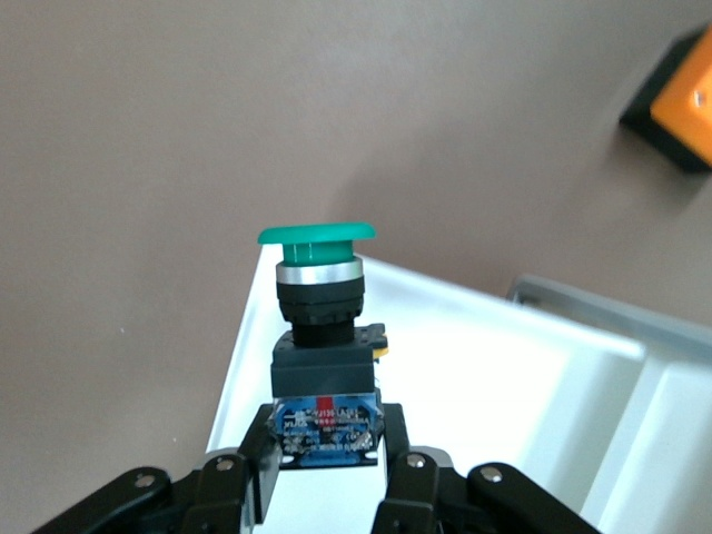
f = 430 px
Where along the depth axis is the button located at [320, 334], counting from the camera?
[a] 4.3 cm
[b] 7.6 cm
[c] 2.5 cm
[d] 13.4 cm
d
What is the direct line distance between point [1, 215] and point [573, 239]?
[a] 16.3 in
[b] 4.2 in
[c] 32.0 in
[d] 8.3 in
a
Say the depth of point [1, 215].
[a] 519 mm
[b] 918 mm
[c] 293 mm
c
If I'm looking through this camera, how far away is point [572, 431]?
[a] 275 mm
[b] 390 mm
a
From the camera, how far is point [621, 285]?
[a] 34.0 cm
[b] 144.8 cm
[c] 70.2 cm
a
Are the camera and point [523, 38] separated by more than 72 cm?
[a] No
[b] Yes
a
